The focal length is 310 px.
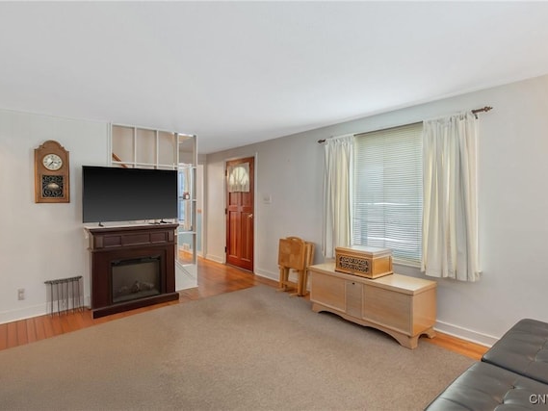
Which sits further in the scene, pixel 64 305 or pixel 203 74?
pixel 64 305

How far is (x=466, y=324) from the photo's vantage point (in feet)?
10.0

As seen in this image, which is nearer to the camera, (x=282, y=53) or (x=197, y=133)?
(x=282, y=53)

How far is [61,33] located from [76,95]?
4.06 ft

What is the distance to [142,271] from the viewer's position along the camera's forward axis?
3996 mm

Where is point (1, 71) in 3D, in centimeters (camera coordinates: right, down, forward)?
(-206, -101, 228)

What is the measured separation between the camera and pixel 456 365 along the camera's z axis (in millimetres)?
2591

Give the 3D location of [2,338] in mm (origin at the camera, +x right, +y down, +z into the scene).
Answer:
(-2634, 1288, 2927)

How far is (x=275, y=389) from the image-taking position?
2223 millimetres

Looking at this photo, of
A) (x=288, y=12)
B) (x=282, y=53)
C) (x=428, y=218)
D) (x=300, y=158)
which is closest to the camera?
(x=288, y=12)

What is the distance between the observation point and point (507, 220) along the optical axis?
283cm

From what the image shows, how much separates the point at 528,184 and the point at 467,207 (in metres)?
0.46

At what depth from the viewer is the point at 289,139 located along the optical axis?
16.0 feet

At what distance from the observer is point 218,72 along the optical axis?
238cm

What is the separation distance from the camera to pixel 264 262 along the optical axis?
535 cm

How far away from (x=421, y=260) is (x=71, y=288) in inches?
157

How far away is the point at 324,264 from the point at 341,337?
1027 mm

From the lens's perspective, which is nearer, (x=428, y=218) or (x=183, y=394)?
(x=183, y=394)

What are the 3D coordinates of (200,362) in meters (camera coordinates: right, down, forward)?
(-0.60, 1.29, 2.55)

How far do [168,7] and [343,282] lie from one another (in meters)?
2.89

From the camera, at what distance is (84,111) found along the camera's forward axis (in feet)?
11.0

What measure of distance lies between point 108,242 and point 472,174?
3.86m

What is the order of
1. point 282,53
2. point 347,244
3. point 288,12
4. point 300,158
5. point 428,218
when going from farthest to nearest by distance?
point 300,158 > point 347,244 > point 428,218 > point 282,53 > point 288,12
